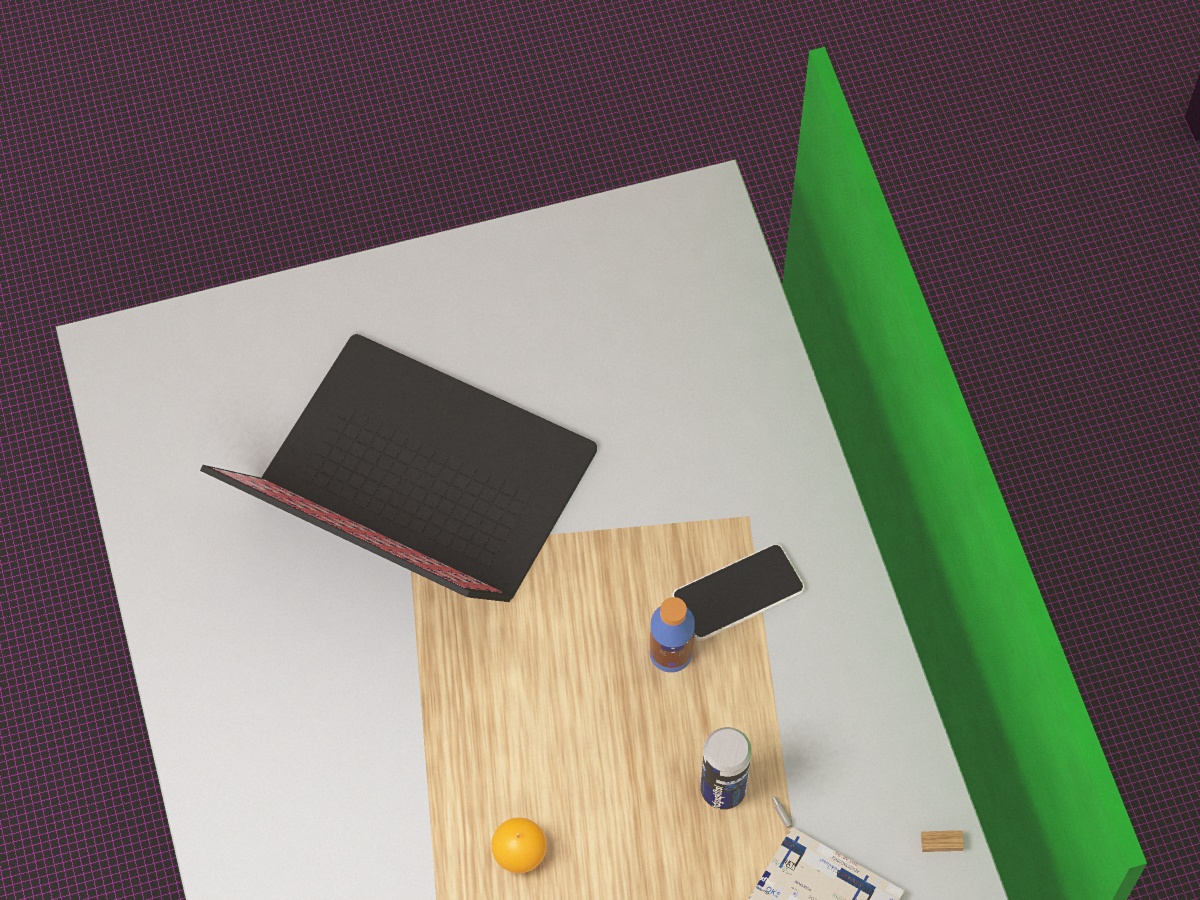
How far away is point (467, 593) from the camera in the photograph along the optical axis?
3.044 m

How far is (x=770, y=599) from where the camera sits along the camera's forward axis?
3254 mm

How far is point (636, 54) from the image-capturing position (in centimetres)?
446.7

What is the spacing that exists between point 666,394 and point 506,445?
21.2 centimetres

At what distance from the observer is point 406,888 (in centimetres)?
310.2

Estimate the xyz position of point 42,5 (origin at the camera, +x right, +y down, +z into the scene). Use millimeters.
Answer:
(-922, -735, 4513)

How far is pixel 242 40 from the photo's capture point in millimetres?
4480

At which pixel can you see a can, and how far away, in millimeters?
(725, 768), 3026 millimeters

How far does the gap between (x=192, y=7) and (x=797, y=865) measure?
2060 mm

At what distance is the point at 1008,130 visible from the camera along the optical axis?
439.9 cm

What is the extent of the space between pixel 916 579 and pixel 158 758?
1.015 m

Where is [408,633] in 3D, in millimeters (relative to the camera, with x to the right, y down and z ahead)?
(-228, 218, 3244)

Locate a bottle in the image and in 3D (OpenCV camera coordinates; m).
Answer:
[672, 635], at (0.083, 0.213, 3.133)

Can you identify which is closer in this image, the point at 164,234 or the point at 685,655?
the point at 685,655

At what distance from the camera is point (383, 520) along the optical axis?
10.817 feet

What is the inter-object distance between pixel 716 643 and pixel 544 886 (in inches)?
14.18

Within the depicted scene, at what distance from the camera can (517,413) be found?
3363 millimetres

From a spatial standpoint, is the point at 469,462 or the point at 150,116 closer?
the point at 469,462

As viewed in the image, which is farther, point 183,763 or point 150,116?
point 150,116
